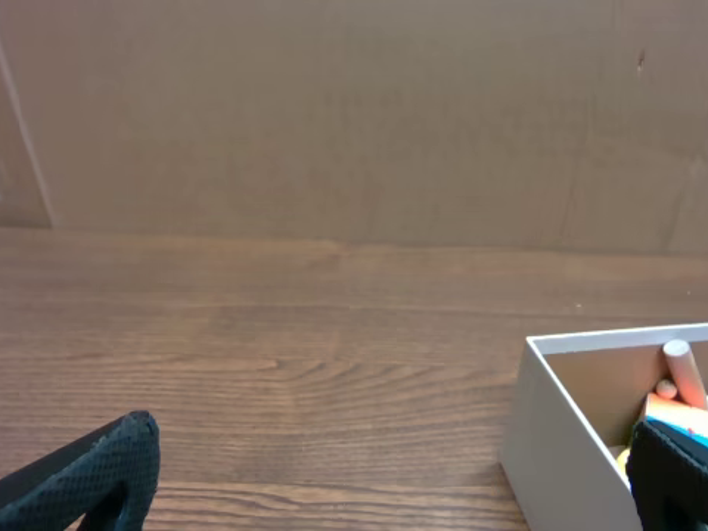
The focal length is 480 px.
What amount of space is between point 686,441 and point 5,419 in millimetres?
418

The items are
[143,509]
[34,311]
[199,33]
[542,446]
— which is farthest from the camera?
[199,33]

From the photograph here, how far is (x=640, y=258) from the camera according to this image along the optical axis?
0.590 meters

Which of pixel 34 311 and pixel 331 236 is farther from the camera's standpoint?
pixel 331 236

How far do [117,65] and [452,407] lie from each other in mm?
503

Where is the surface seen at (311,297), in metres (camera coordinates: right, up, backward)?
(-0.042, -0.033, -0.507)

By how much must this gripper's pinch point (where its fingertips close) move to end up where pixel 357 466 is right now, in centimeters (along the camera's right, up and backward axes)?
(-0.5, -9.8, -21.9)

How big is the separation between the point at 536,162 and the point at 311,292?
31.0 centimetres

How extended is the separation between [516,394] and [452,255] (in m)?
0.328

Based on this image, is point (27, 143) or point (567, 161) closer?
point (567, 161)

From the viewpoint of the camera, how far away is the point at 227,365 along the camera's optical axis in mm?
409

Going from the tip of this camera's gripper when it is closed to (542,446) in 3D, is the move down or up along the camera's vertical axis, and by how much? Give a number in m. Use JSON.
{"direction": "down", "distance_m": 0.065}

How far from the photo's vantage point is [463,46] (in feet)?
1.678

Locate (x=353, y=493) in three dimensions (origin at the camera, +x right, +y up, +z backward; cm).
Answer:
(0.0, -14.1, -29.7)

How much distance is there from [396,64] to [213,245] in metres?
0.310

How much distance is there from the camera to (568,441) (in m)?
0.224

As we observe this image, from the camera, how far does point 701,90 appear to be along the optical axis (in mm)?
510

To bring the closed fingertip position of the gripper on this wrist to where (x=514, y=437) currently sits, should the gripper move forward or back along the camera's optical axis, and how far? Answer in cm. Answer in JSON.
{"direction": "forward", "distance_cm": 19.6}

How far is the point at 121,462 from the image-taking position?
0.283ft

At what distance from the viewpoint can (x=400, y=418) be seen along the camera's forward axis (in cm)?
35.2

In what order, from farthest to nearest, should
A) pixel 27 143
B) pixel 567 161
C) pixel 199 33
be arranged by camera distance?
pixel 27 143, pixel 567 161, pixel 199 33

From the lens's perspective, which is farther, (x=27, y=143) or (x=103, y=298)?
(x=27, y=143)

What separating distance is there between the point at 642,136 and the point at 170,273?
1.871 ft

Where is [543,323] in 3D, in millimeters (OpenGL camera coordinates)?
(189, -58, -461)

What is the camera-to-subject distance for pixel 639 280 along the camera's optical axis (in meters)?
0.538

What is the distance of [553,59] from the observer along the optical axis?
510mm

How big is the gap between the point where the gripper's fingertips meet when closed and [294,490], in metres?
0.234
